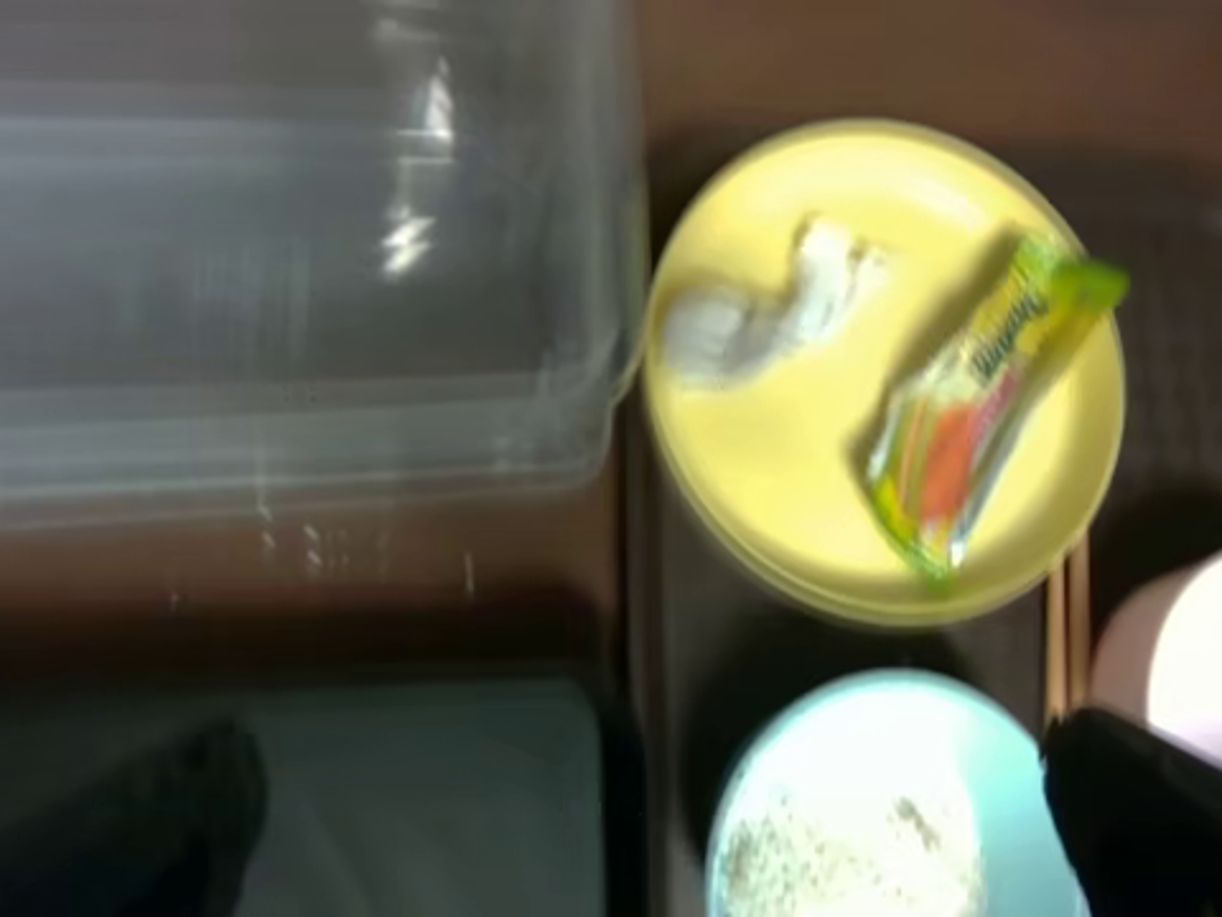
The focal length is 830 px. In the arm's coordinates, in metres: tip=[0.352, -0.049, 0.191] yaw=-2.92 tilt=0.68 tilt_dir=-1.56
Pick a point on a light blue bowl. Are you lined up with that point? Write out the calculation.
Light blue bowl: pixel (950, 714)
Spot straight below the gripper: (548, 675)
Offset right in the picture: about 0.134 m
Offset up in the picture: about -0.012 m
Picture right, in the arm's axes = (cos(yaw), sin(yaw)) = (cos(-2.92), sin(-2.92)) = (-0.976, -0.220)
Picture up, in the arm's axes = (-sin(yaw), cos(yaw)) = (0.220, -0.976)
Move = offset right * picture right + offset up * picture up = 0.134 * (-0.976, -0.220) + (-0.012) * (0.220, -0.976) = (-0.133, -0.018) m
Goal = tip + move = (0.352, -0.049) + (-0.133, -0.018) = (0.219, -0.067) m
Distance to move = sqrt((-0.133)^2 + (-0.018)^2) = 0.134 m
Lined up (within 0.02 m)? 0.134 >= 0.02, so no
